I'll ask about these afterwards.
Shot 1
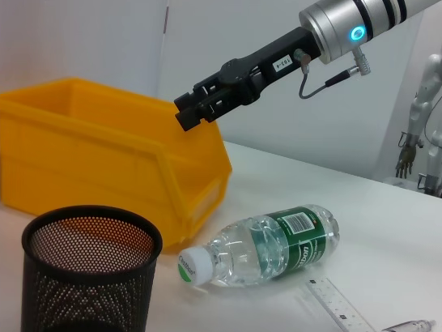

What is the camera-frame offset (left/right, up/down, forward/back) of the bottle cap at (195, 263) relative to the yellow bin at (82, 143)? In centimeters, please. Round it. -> 11 right, 10 down, 5 back
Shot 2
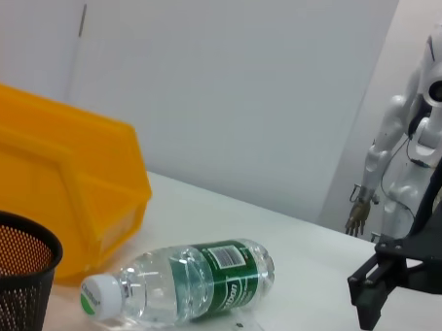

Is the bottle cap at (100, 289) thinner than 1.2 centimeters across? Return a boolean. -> false
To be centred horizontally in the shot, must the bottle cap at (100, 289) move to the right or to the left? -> right
